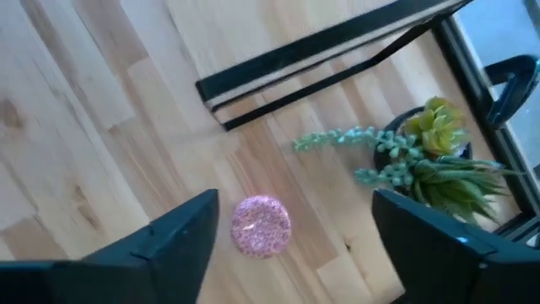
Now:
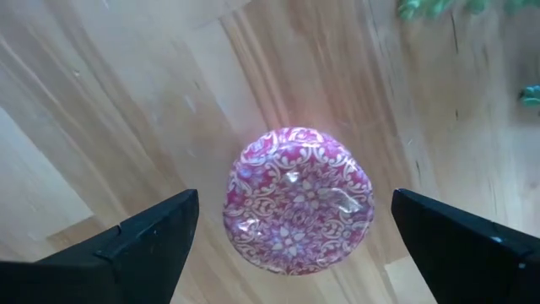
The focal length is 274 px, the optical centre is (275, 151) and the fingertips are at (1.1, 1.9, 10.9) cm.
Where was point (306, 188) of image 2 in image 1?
[262, 216]
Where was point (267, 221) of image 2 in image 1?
[248, 232]
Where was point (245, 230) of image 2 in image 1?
[239, 236]
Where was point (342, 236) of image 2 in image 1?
[279, 237]
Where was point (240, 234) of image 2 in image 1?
[238, 238]
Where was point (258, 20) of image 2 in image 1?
[240, 156]
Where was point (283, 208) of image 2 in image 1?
[254, 225]
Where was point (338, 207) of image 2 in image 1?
[275, 223]
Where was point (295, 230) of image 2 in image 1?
[260, 235]
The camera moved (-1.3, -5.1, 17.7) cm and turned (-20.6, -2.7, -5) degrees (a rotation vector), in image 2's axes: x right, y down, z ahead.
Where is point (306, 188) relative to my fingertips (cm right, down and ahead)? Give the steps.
Match in image 1: (262, 216)
Lens distortion: small
Corrected for the turn = (262, 216) rotated by (20.6, 2.7, 5) degrees = (274, 115)
Shift in y = 115 - 188 = -73 px
Pixels from centre = 115 - 151 = -36 px
Depth = (focal length * move down - pixels from centre * move ahead) / shift = (274 * (-5.1) - (-36) * 17.7) / (-73) = (-1397.4 - (-637.2)) / (-73) = -760.2 / (-73) = 10.4 cm
Right of the camera = (x - centre x) * depth / focal length = (306 - 275) * 10.4 / 274 = 1.2 cm
Down from the camera = (y - centre y) * depth / focal length = (188 - 151) * 10.4 / 274 = 1.4 cm
Offset = (right, down, depth) - fingertips = (1.2, 1.4, 10.4) - (1.1, 1.9, 10.9) = (0.1, -0.5, -0.5) cm
Between the fingers? yes
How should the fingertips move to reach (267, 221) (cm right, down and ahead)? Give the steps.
Match in image 1: (248, 232)
Lens distortion: small
Corrected for the turn = (248, 232) rotated by (20.6, 2.7, 5) degrees = (259, 129)
Shift in y = 129 - 221 = -92 px
Pixels from centre = 129 - 151 = -22 px
Depth = (focal length * move down - pixels from centre * move ahead) / shift = (274 * (-5.1) - (-22) * 17.7) / (-92) = (-1397.4 - (-389.4)) / (-92) = -1008 / (-92) = 11.0 cm
Right of the camera = (x - centre x) * depth / focal length = (267 - 275) * 11.0 / 274 = -0.3 cm
Down from the camera = (y - centre y) * depth / focal length = (221 - 151) * 11.0 / 274 = 2.8 cm
Offset = (right, down, depth) - fingertips = (-0.3, 2.8, 11.0) - (1.1, 1.9, 10.9) = (-1.4, 0.9, 0.1) cm
Between the fingers? yes
